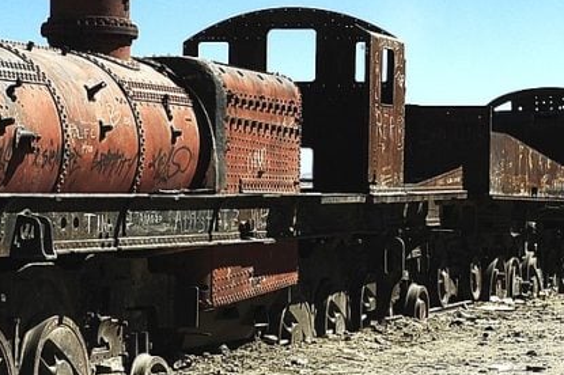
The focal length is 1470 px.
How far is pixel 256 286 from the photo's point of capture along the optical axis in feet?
48.2

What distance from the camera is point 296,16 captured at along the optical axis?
56.5 ft

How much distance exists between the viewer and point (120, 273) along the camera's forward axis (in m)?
12.3

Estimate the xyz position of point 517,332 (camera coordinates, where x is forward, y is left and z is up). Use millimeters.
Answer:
(17495, -2792, -1719)

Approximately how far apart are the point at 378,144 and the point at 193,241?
4.82 m

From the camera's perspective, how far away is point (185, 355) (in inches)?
569

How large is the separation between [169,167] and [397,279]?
6382 millimetres

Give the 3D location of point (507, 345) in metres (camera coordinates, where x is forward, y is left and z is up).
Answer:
(16.01, -2.45, -1.72)

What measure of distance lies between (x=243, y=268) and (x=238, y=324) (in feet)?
3.54

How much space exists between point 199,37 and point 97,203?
6.66 meters

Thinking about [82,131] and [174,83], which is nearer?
[82,131]

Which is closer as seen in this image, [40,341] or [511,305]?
[40,341]

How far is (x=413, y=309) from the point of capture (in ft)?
62.9

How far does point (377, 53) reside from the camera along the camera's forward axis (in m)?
17.0

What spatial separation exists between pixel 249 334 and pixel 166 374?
7.98 feet

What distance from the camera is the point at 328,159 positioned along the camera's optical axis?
1738 centimetres

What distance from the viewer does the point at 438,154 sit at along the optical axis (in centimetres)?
2067

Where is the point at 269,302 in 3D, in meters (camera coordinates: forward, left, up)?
(15.47, 0.13, -1.21)

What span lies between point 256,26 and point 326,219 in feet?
8.59

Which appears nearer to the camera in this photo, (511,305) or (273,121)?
(273,121)

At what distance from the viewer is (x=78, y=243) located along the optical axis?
36.6ft

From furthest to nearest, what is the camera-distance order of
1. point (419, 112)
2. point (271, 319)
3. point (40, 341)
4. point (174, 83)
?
point (419, 112)
point (271, 319)
point (174, 83)
point (40, 341)

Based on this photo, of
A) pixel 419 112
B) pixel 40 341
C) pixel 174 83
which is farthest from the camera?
pixel 419 112
